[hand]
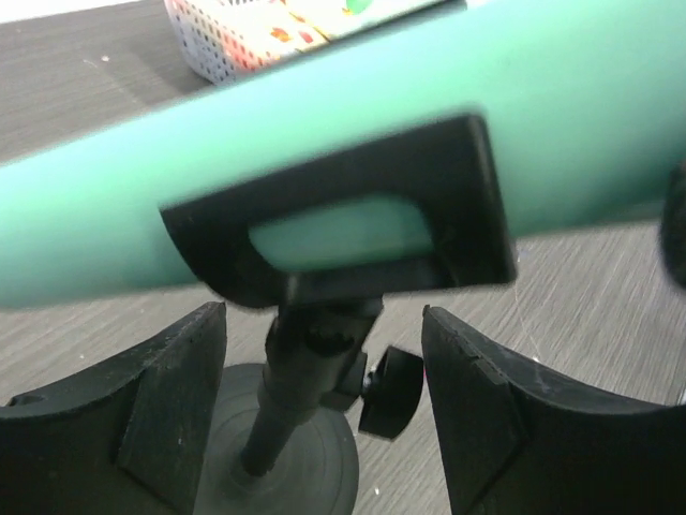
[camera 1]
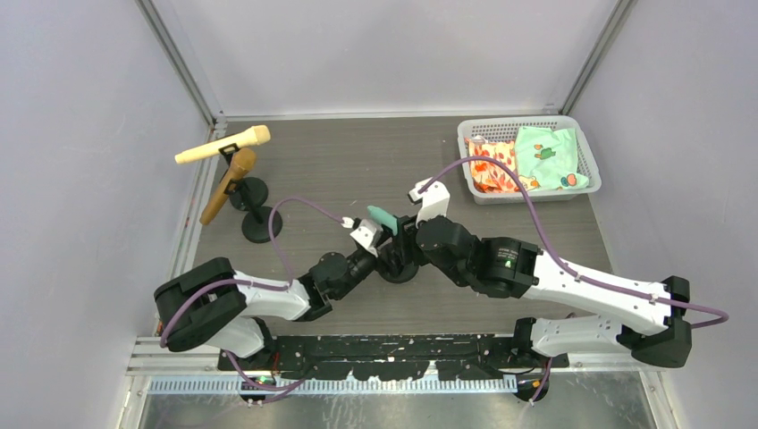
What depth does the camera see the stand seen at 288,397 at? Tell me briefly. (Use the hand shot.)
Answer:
The estimated depth of the stand seen at 288,397 from the camera is 0.122 m.
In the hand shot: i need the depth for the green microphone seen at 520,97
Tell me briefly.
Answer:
In camera coordinates, the green microphone seen at 520,97 has a depth of 0.051 m.
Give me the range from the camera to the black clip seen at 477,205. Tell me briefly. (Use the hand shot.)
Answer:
The camera sees the black clip seen at 477,205 at a depth of 0.053 m.
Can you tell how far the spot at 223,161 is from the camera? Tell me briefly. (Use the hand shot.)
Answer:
The depth of the spot at 223,161 is 0.063 m.
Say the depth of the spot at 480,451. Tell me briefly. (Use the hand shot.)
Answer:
From the lens, the spot at 480,451 is about 0.094 m away.
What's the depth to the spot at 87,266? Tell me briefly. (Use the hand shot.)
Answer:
The z-distance from the camera to the spot at 87,266 is 0.077 m.
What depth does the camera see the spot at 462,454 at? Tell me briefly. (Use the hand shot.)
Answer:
Relative to the camera, the spot at 462,454 sits at a depth of 0.106 m.
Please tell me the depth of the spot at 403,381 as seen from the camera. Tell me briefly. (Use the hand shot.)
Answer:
Seen from the camera, the spot at 403,381 lies at a depth of 0.126 m.
